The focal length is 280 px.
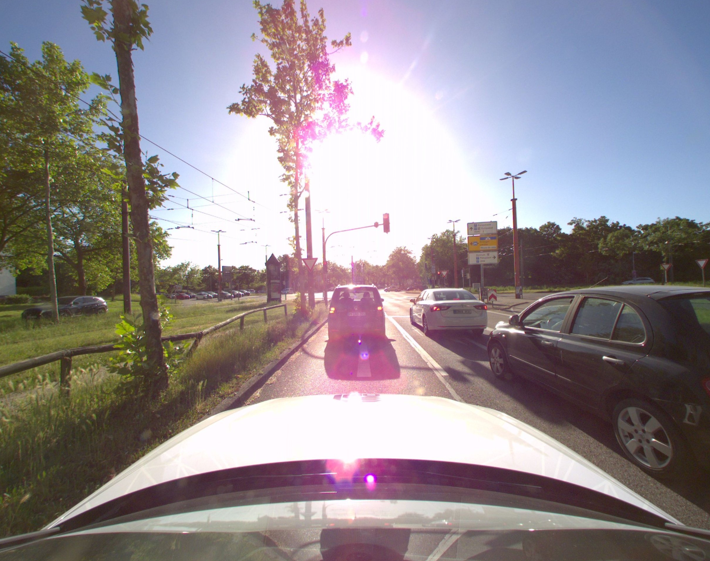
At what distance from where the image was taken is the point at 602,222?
61261 mm

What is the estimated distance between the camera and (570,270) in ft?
205

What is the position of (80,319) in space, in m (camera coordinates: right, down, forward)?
(-14.17, 1.98, 14.46)

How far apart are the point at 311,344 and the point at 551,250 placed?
67.4 metres

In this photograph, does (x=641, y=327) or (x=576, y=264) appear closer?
(x=641, y=327)

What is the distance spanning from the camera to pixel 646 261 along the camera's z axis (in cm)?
5560

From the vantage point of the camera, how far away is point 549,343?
346 centimetres

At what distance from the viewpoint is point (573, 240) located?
65807 mm

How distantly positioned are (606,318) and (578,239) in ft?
258

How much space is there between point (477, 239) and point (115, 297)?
59.7 metres

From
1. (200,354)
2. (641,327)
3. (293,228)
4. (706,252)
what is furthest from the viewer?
(706,252)

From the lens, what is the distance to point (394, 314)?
15.6 meters

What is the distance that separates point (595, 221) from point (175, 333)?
269ft

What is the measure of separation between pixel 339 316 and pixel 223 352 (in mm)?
3504

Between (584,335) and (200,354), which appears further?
(200,354)

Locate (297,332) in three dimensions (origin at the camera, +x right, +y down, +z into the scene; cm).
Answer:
(-182, 160, 890)

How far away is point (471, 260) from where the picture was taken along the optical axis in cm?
2239

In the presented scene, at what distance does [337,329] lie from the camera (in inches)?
317

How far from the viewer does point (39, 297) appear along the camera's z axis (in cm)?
3852

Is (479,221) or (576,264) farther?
(576,264)

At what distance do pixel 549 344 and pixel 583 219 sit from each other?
7731 centimetres

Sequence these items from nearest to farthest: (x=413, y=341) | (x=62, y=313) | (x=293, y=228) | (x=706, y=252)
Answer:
(x=413, y=341) → (x=293, y=228) → (x=62, y=313) → (x=706, y=252)

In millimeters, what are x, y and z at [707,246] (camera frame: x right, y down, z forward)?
(59536, -5624, 48965)
